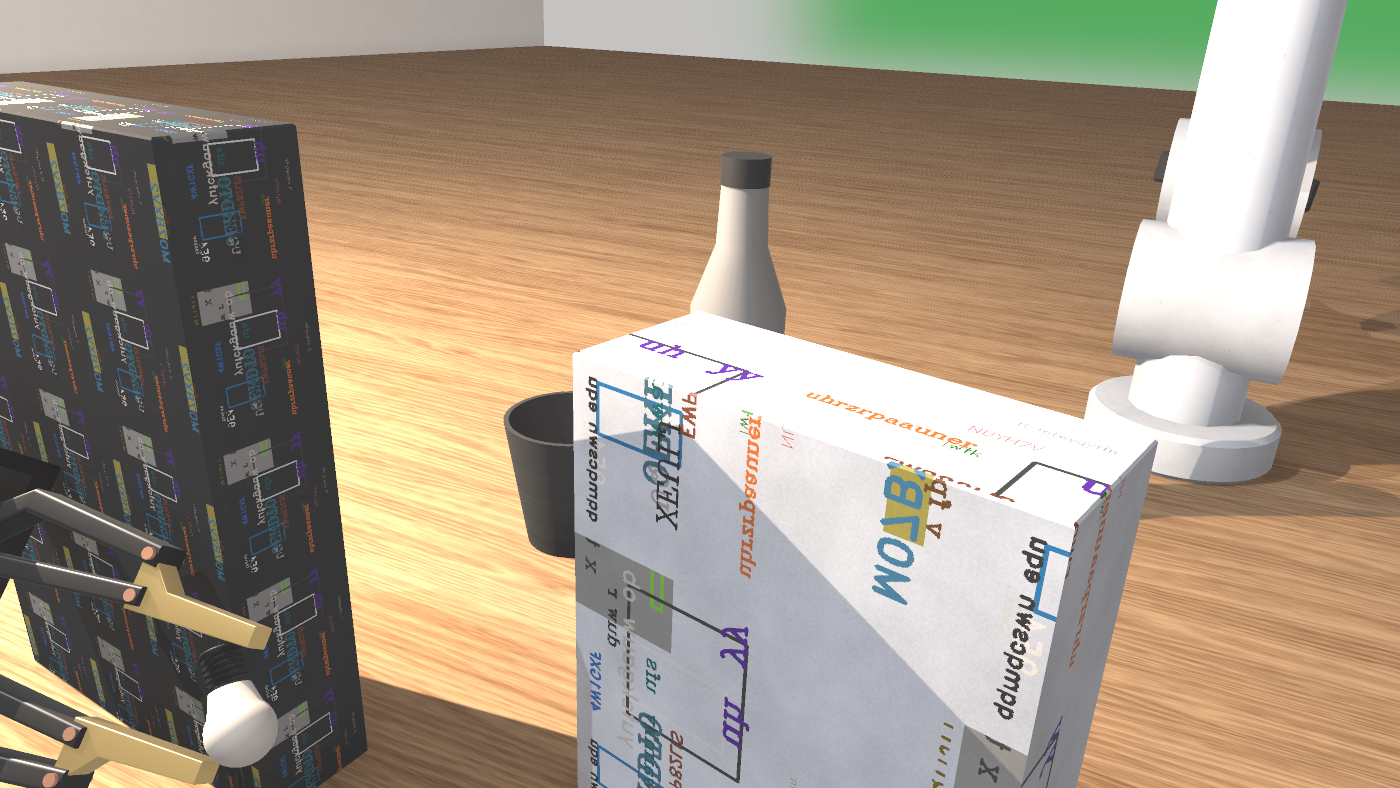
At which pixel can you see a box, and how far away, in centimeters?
(177,410), 33.7 centimeters

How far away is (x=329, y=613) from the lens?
401 millimetres

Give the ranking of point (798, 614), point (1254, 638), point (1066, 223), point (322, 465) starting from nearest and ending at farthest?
1. point (798, 614)
2. point (322, 465)
3. point (1254, 638)
4. point (1066, 223)

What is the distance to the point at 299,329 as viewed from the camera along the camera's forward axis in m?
0.357

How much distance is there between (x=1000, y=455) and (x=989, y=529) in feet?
0.093

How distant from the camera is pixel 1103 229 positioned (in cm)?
153.0

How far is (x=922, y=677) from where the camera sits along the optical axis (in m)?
0.279

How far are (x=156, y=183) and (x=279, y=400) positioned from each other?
8.8 centimetres

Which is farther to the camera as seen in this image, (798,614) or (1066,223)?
(1066,223)

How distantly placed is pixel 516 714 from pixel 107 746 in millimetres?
180

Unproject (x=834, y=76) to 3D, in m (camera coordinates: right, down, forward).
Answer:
(0.578, -1.365, 4.226)

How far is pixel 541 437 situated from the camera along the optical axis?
623mm

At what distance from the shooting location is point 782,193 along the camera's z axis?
1.705m

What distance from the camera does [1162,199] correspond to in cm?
88.7

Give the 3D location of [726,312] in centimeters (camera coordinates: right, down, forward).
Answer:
(1.6, -4.9, 58.9)

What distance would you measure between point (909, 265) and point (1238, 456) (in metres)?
0.618

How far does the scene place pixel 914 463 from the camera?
0.266 meters

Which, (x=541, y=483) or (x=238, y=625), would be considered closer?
(x=238, y=625)
